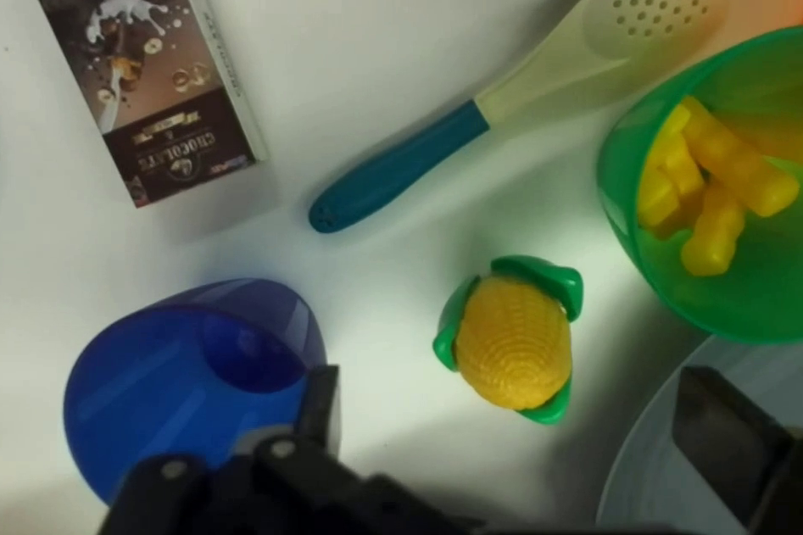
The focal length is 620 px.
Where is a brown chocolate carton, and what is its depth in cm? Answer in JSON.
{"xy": [165, 92], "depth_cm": 20.8}
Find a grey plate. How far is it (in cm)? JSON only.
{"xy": [649, 487], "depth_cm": 25.9}
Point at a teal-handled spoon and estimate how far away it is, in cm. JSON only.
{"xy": [518, 95], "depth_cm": 21.4}
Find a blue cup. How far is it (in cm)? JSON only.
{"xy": [153, 373], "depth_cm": 22.6}
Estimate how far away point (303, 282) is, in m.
0.247
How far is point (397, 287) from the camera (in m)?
0.246
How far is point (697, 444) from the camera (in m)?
0.148
